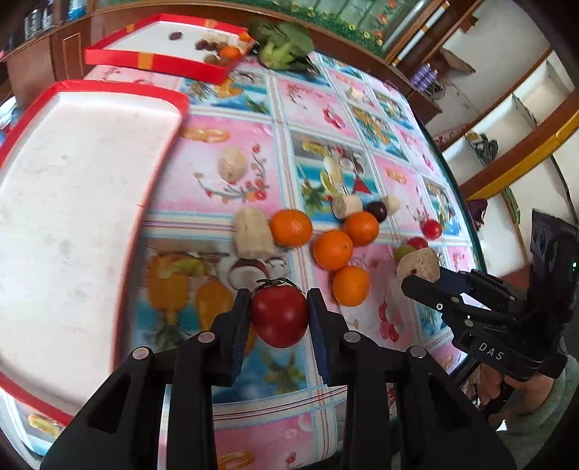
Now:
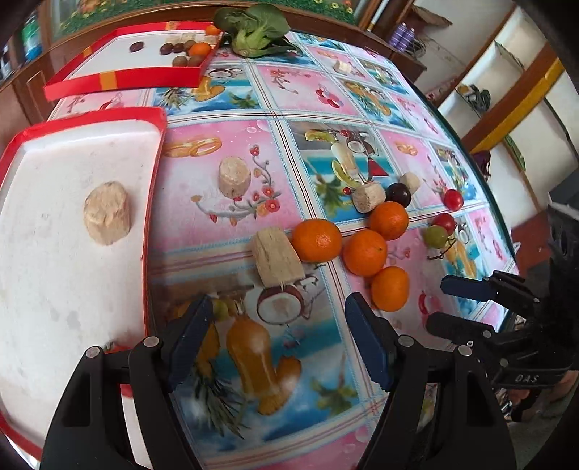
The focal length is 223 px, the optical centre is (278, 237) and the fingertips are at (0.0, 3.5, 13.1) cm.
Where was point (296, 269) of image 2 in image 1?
[267, 244]
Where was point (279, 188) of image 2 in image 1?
[270, 182]
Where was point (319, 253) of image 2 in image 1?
[290, 237]
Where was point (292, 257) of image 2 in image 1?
[266, 234]
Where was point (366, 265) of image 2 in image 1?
[331, 260]
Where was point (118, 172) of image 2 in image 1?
[136, 139]
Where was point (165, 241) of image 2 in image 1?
[164, 203]
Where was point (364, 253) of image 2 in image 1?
[330, 249]
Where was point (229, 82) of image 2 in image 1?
[248, 87]
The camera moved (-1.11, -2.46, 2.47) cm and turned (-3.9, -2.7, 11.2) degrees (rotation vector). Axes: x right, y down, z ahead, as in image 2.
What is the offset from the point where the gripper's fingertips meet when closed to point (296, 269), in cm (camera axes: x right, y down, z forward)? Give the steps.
In image 1: (267, 244)
Lens distortion: small
Corrected for the turn = (267, 244) rotated by (3.9, 2.7, -11.2) degrees = (278, 230)
Disparity in y = 230 - 269 = -39 px
Pixels from centre = 230 - 237 = -7 px
Depth = (focal length · move down - pixels from centre · move ahead) / disparity = (223 · (-2.46) - (-7) · 2.47) / (-39) = (-548.58 - (-17.29)) / (-39) = -531.29 / (-39) = 13.6 cm
Right of the camera = (x - centre x) · depth / focal length = (296 - 278) · 13.6 / 223 = 1.1 cm
Down from the camera = (y - centre y) · depth / focal length = (269 - 237) · 13.6 / 223 = 2.0 cm
Offset = (right, down, depth) - fingertips = (1.1, 2.0, 13.6) - (0.0, 3.5, 13.1) = (1.1, -1.5, 0.5) cm
Is that point where the fingertips would close? maybe
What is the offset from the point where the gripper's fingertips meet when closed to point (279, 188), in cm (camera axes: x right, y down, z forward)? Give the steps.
In image 1: (270, 182)
Lens distortion: small
Corrected for the turn = (270, 182) rotated by (3.9, 2.7, -11.2) degrees = (268, 167)
Disparity in y = 167 - 188 = -21 px
Pixels from centre = 167 - 237 = -70 px
Depth = (focal length · move down - pixels from centre · move ahead) / disparity = (223 · (-2.46) - (-70) · 2.47) / (-21) = (-548.58 - (-172.9)) / (-21) = -375.68 / (-21) = 17.9 cm
Right of the camera = (x - centre x) · depth / focal length = (279 - 278) · 17.9 / 223 = 0.1 cm
Down from the camera = (y - centre y) · depth / focal length = (188 - 237) · 17.9 / 223 = -3.9 cm
Offset = (right, down, depth) - fingertips = (0.1, -3.9, 17.9) - (0.0, 3.5, 13.1) = (0.1, -7.4, 4.8) cm
Is that point where the fingertips would close? no
